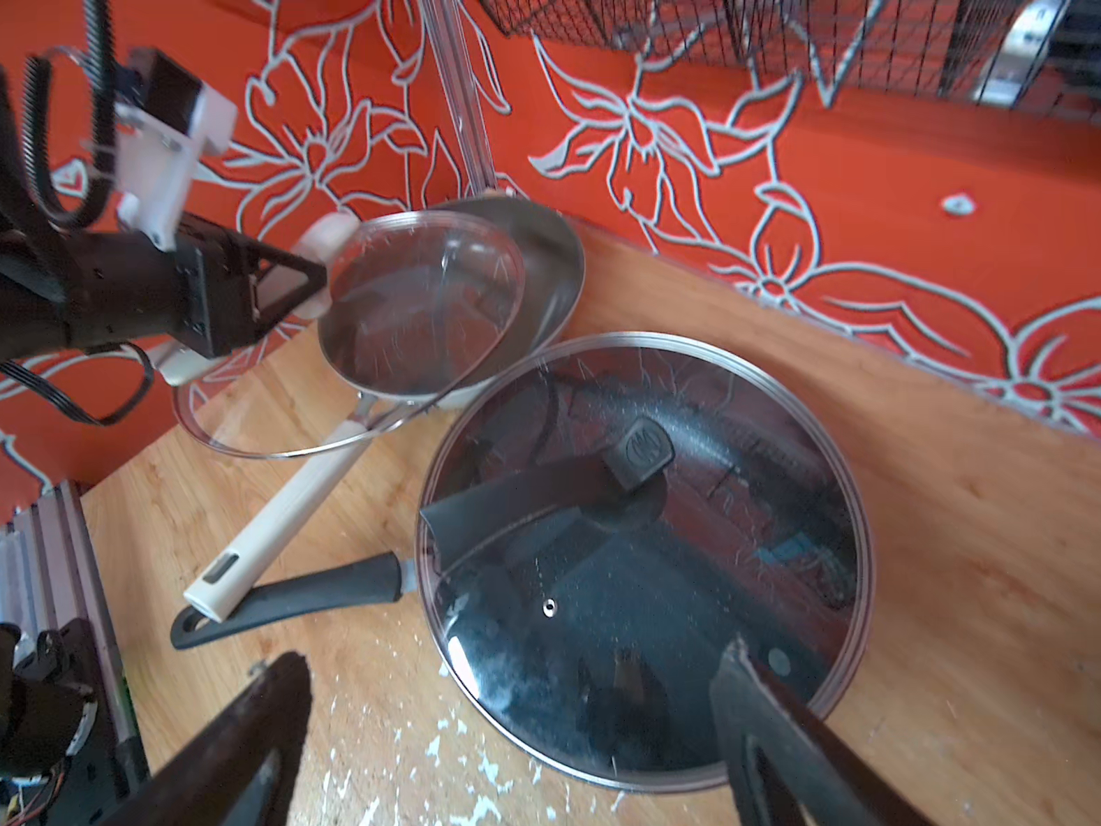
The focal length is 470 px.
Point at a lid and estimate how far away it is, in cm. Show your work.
Pixel: (591, 609)
Edge pixels: (457, 679), (828, 437)
Size in pixels = sqrt((828 - 457)^2 + (679 - 437)^2) = 443 px
Physical size ≈ 29.8 cm
Distance = focal length * physical size / size in pixels = 470 * 29.8 / 443 = 31.6 cm
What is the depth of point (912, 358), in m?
0.47
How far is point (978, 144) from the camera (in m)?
0.35
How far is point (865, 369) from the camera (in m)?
0.46
